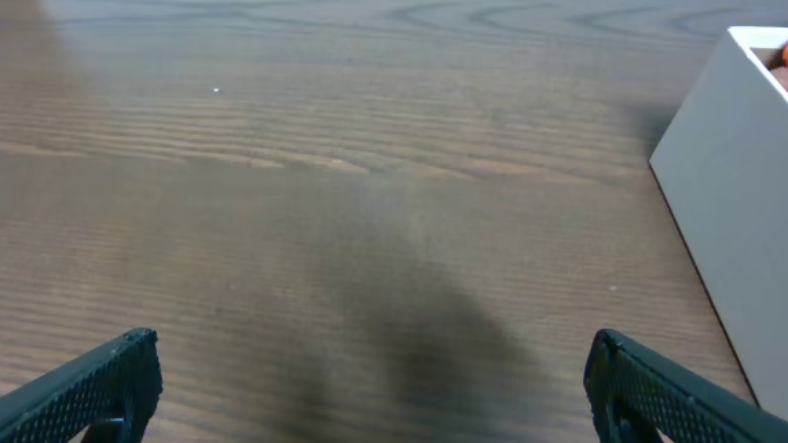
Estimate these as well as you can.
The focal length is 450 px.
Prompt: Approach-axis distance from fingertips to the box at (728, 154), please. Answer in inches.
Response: 5.9

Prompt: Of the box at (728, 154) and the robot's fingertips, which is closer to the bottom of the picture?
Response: the robot's fingertips

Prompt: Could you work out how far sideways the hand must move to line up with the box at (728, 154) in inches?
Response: right by 7.5

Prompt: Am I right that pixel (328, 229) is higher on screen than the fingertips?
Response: yes

